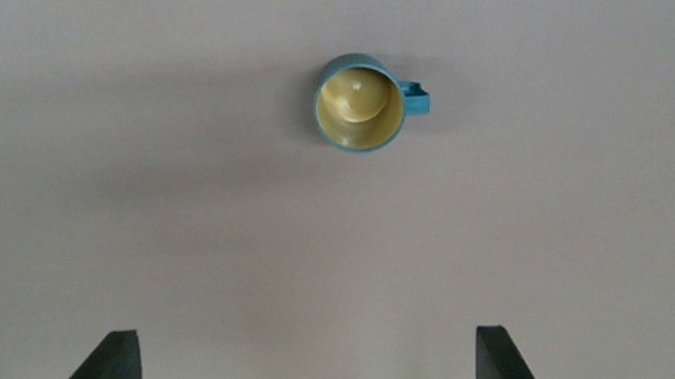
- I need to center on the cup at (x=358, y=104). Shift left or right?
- The answer is right.
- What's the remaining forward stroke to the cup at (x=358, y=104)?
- It's 419 millimetres.
